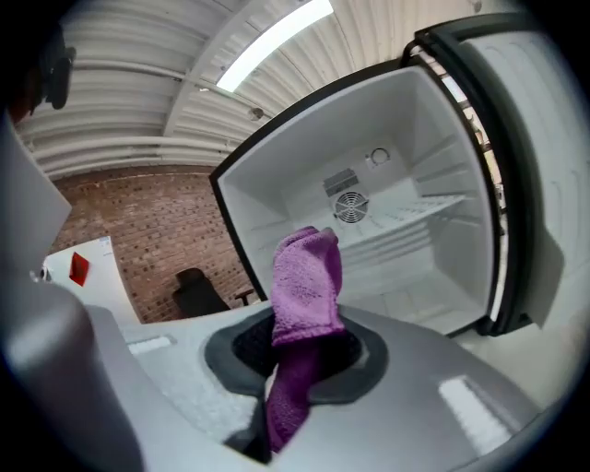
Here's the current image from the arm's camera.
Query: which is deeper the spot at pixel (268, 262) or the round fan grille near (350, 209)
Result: The round fan grille near (350, 209)
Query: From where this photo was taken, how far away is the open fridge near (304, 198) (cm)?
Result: 38.2 cm
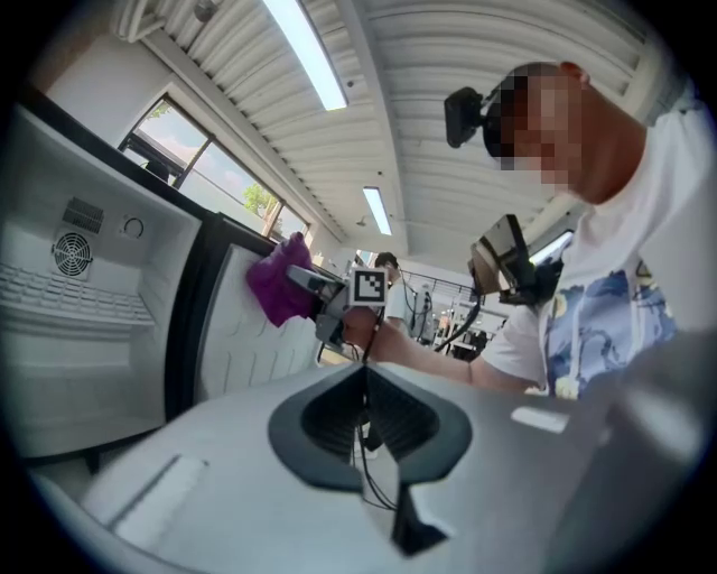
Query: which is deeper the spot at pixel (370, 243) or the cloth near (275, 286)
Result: The spot at pixel (370, 243)
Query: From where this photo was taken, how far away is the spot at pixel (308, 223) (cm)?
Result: 358.2 cm
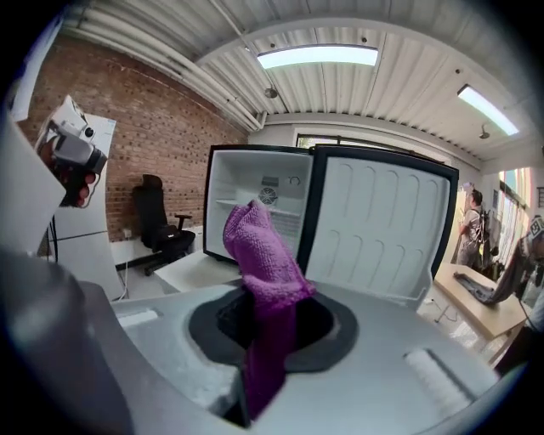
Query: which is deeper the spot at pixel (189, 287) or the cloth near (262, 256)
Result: The spot at pixel (189, 287)
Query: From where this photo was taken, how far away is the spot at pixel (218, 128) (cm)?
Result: 191.6 cm
